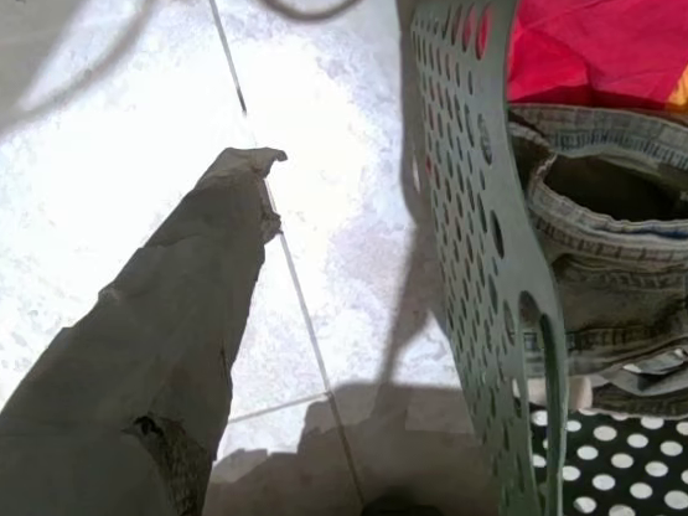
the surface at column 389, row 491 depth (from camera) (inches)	28
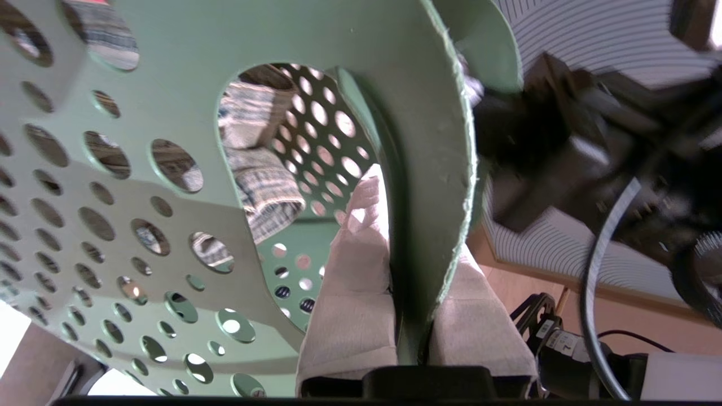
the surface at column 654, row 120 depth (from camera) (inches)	7
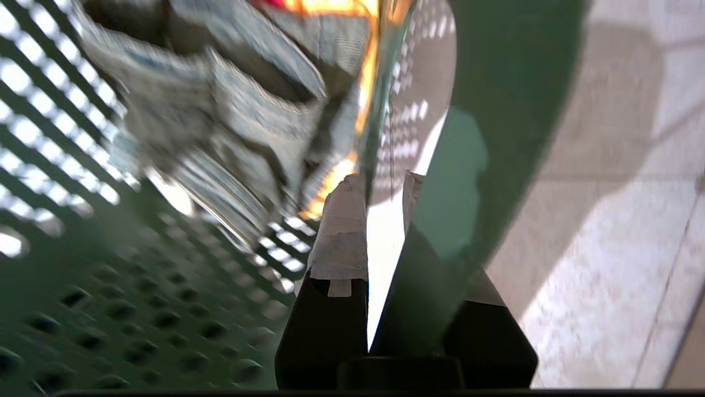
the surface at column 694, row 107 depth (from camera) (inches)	14
